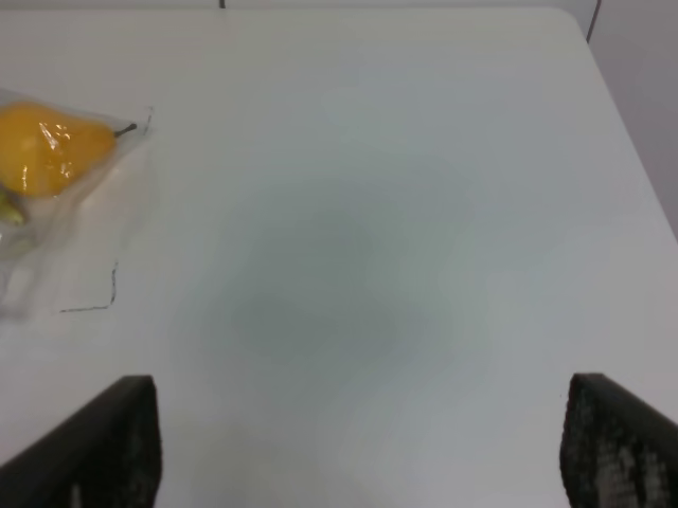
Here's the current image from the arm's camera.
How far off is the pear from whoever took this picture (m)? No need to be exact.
0.51 m
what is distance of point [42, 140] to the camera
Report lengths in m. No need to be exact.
0.50 m
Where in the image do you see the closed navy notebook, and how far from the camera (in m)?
This photo doesn't show any closed navy notebook.
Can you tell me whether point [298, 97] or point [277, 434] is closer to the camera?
Point [277, 434]
